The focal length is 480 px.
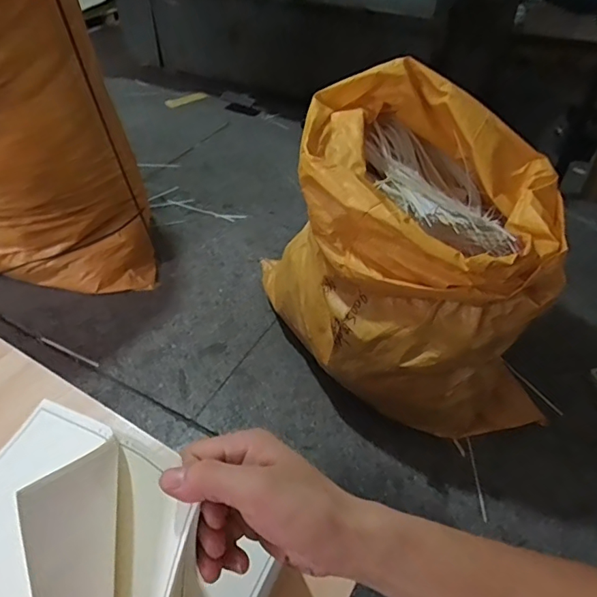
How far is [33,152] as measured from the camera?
146.2 cm

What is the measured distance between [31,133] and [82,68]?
0.25 metres

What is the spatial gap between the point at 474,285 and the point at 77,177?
127.4cm

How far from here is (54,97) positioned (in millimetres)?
1410

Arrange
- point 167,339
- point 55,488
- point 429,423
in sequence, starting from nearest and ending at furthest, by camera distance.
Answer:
point 55,488, point 429,423, point 167,339

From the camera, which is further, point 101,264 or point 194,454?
point 101,264

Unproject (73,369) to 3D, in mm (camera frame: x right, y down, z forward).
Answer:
(-684, 217, 1456)

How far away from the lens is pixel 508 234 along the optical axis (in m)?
1.24

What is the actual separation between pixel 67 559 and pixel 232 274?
5.114 feet

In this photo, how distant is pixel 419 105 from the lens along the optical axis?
1.43 m

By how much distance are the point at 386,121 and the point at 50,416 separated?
4.302ft

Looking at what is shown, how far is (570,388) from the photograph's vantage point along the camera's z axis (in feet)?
5.05

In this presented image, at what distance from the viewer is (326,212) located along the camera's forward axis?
1119 millimetres

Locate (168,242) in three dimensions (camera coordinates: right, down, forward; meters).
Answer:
(-0.526, -0.225, 1.937)

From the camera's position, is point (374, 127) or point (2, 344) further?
point (374, 127)

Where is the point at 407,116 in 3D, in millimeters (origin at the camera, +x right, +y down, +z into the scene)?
(338, -567, 1487)

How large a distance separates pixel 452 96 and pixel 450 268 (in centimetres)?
62.5

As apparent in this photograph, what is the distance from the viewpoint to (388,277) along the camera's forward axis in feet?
3.67

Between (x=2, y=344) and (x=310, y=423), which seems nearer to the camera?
(x=2, y=344)

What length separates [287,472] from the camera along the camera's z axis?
11.28 inches

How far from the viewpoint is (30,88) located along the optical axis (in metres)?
1.37

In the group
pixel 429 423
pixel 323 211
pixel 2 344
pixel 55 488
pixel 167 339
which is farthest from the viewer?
pixel 167 339

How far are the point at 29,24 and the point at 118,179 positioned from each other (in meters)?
0.48
